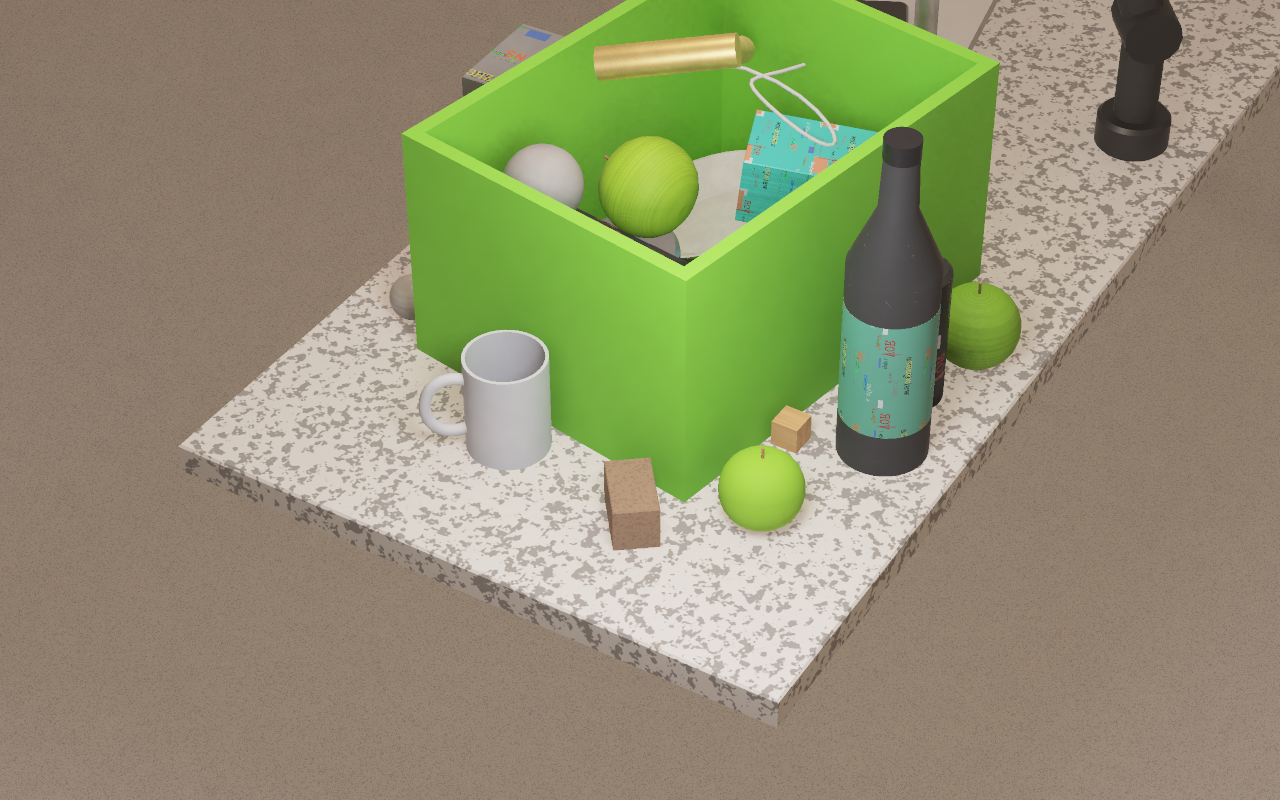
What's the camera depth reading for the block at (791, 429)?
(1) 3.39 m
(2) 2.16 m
2
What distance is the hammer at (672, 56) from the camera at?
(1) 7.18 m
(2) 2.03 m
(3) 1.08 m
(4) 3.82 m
2
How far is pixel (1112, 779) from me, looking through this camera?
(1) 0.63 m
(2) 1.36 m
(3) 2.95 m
3
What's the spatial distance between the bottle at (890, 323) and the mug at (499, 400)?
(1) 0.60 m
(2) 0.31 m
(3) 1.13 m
2
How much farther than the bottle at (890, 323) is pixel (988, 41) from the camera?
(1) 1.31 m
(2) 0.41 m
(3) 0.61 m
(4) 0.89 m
3
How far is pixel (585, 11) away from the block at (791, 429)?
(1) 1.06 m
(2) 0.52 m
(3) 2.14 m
3
